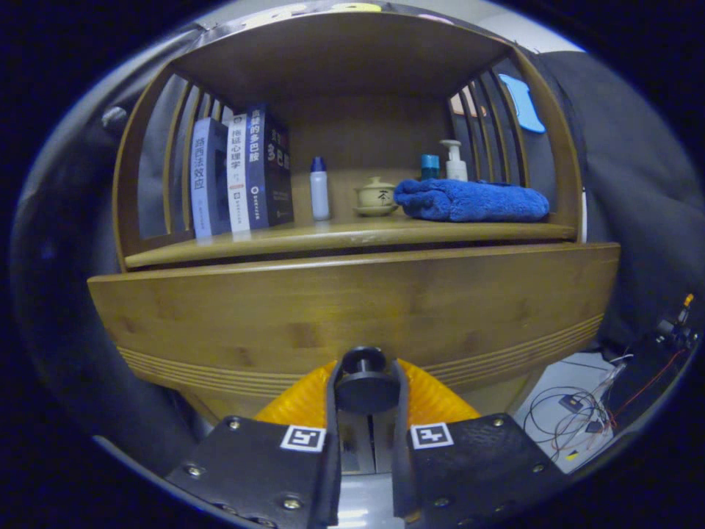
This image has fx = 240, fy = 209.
Can you tell how far the bamboo drawer seen at (348, 309) is from the camera, in mm?
=> 152
ok so the folded plush blue towel seen at (474, 201) and the lidded ceramic cup seen at (374, 195), which one is further away from the camera in this shot
=> lidded ceramic cup
How much distance separates the camera from pixel (476, 138), in mm?
=> 390
From the camera, how far is the small bottle seen at (319, 189), in mm?
=> 418
What's the z-distance of pixel (395, 328) from the camera, in mm?
=> 156
Does pixel (369, 353) or pixel (512, 222) sit farther from the camera?
=> pixel (512, 222)
Guess how far pixel (396, 348) is from the lens. Give it in mm.
=> 159
